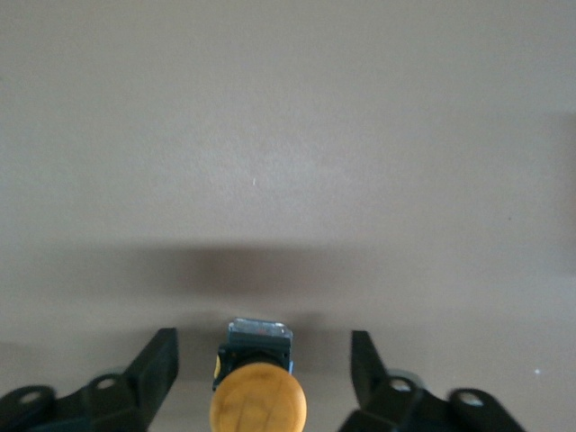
Looking at this photo, what's the depth of the point at x=230, y=175?
Answer: 8.4 in or so.
Compare the depth of the point at x=552, y=276 and the yellow button located at x=258, y=401. Which is farther?
Answer: Looks like the point at x=552, y=276.
How far off is the point at x=166, y=28 from whoever took this picture?
Answer: It's roughly 8.3 in from the lens.
In the actual world, the yellow button located at x=258, y=401 is how far from the point at x=406, y=198?
Answer: Straight line: 5.9 in.
Find the depth of the point at x=408, y=306.
Answer: Its depth is about 8.9 in.
For this image, determine the depth of the point at x=514, y=103.
Answer: 9.2 in or so.
How much distance separates the camera from the point at x=406, y=198?
Answer: I'd estimate 8.9 in.
